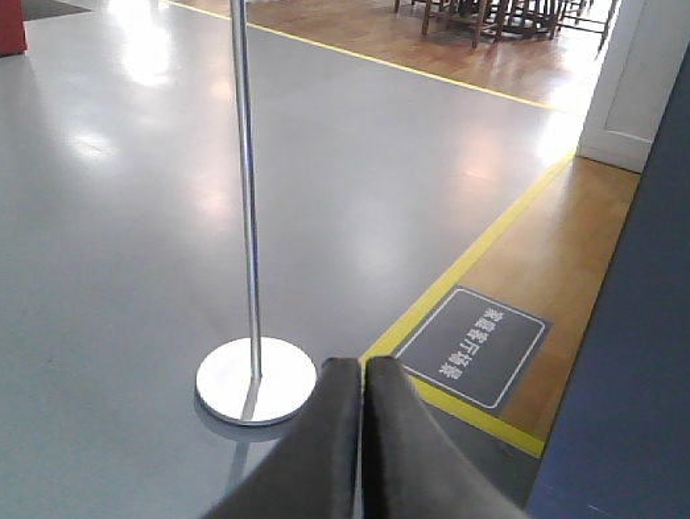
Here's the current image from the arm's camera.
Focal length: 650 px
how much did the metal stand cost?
Can't tell from the photo.

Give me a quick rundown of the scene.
It's an indoor space with a shiny grey floor, bordered by yellow lines where it meets brown wood-look flooring. A metal pole on a round base stands left of center, and a dark sign with Chinese text lies on the floor to the right. Wooden furniture legs are visible in the background, and dark gripper fingers poke in at the bottom.

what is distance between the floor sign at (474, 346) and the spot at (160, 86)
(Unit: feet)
7 feet

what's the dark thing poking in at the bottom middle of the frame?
Those look like the gripper's own two fingers.

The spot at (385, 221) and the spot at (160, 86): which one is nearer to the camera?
the spot at (385, 221)

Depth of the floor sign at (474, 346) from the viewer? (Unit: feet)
6 feet

